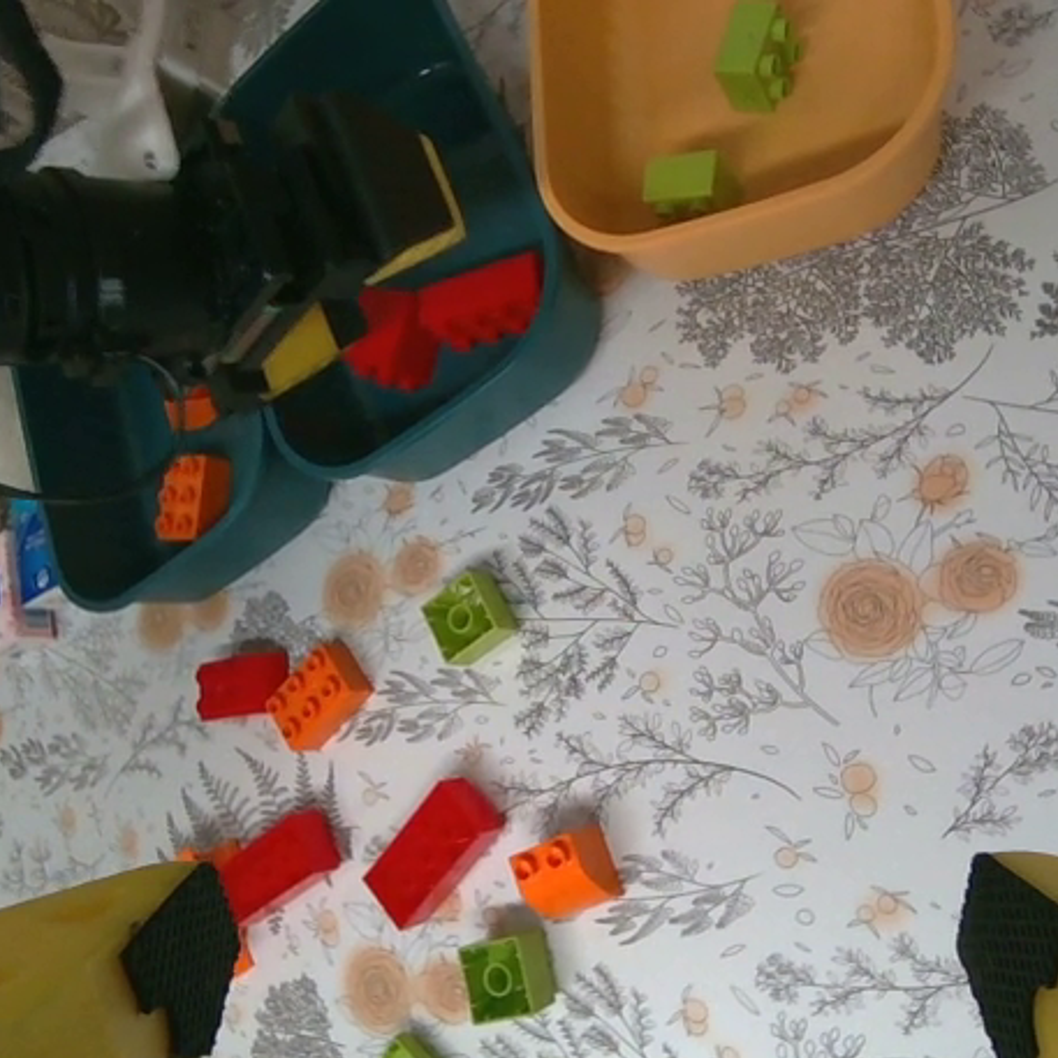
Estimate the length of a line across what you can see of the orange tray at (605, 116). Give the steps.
Physical size ≈ 15.8 cm
Edges: (533, 140), (941, 140)
Size in pixels = 941 - 533 = 408 px
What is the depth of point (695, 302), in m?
0.41
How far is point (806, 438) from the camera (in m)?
0.37
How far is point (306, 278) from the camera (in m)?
0.29
